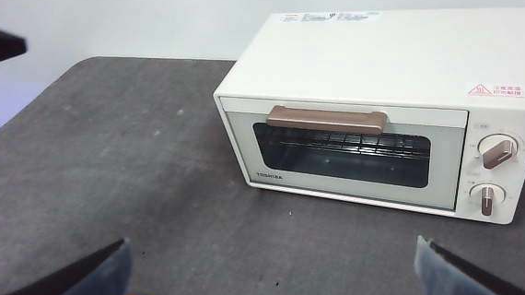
Question: teleop check: sideways distance from claw to the oven near (384, 115)? (Unit: inches) Round it. Leave out the unit. Use signs: + is right.
Answer: 4

Question: For this image, determine the depth of the oven near (384, 115). (Unit: inches) Round it. Leave out the unit.
Answer: 18

